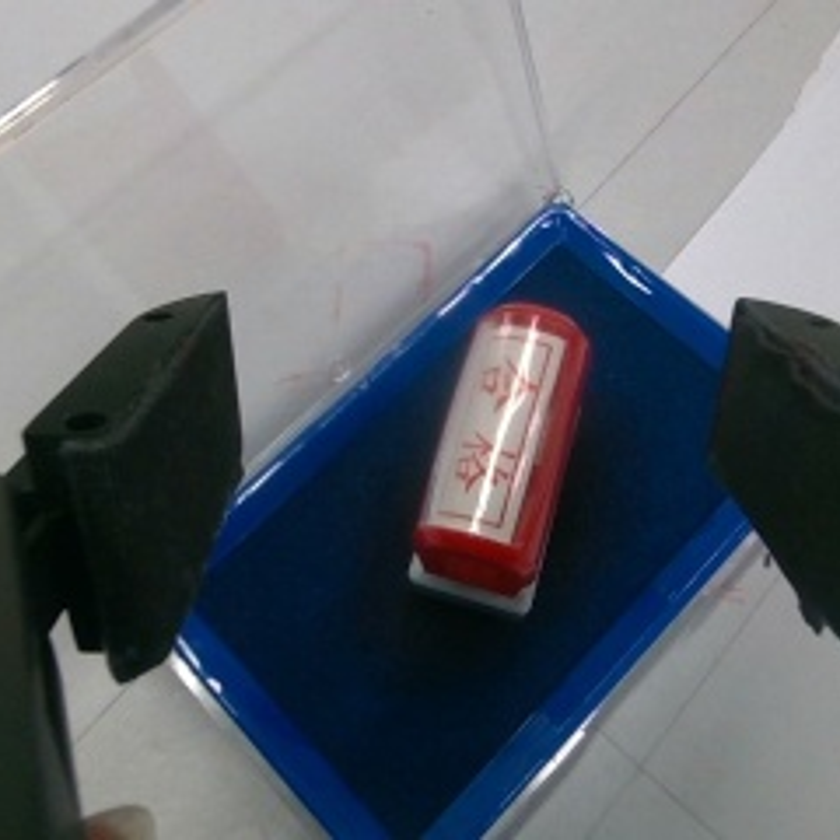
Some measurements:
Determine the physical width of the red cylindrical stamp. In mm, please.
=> about 24 mm
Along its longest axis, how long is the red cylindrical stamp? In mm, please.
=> about 58 mm
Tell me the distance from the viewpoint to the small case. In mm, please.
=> about 150 mm
